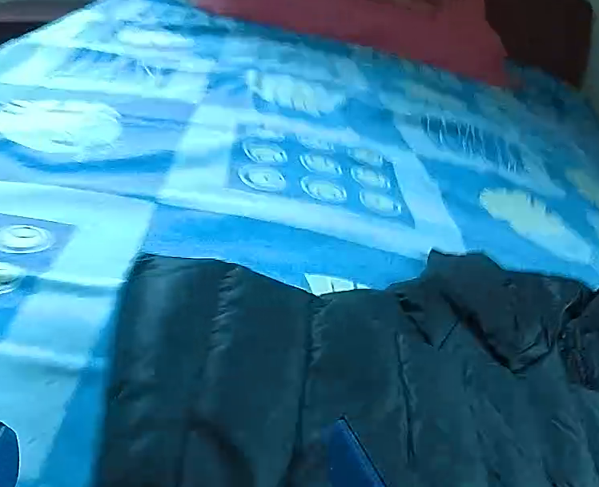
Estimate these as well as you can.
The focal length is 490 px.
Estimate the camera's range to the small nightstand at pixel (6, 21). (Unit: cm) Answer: Approx. 112.6 cm
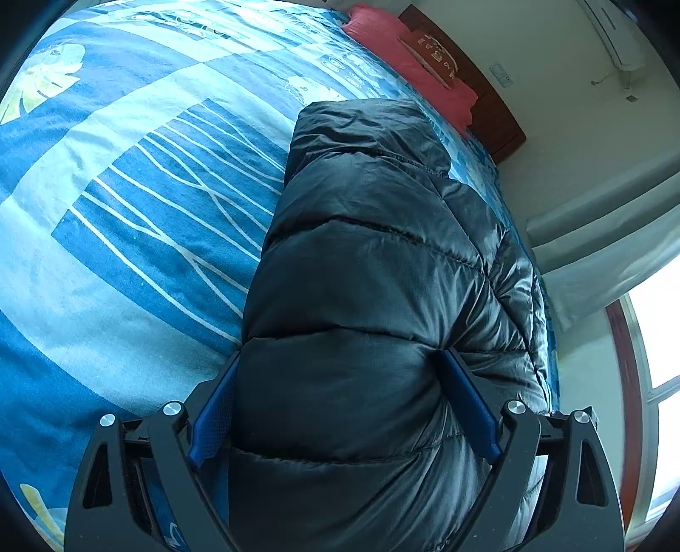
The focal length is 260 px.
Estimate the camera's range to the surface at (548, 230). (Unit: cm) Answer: Approx. 80.2 cm
